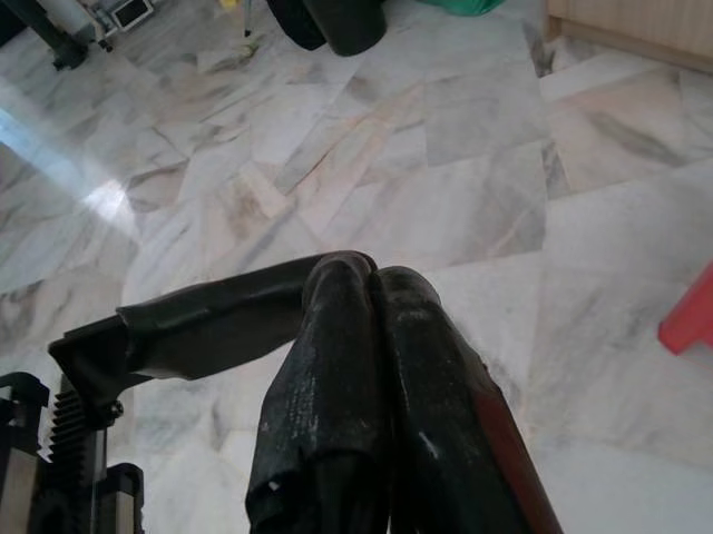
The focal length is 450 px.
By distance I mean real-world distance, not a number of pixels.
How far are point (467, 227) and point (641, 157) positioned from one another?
40.6cm

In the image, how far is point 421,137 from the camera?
51.01 inches

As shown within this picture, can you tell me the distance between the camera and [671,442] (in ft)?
2.304

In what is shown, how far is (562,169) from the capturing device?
104.7 centimetres

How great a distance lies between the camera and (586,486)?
2.345ft

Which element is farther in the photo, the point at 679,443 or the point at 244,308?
the point at 679,443

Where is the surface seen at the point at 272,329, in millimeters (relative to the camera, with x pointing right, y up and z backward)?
(-19, -16, -108)

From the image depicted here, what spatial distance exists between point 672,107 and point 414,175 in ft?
2.013

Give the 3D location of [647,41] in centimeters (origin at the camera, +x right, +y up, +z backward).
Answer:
(69.1, 51.6, -103.0)

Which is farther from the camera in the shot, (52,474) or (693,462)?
(693,462)

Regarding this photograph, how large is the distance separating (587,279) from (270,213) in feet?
2.985

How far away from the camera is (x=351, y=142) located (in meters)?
1.416

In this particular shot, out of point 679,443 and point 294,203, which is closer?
point 679,443

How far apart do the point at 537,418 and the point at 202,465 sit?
29.06 inches

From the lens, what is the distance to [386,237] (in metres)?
1.155

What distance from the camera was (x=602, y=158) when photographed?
40.09 inches

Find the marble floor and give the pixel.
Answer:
[105,200]

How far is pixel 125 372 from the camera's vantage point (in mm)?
116
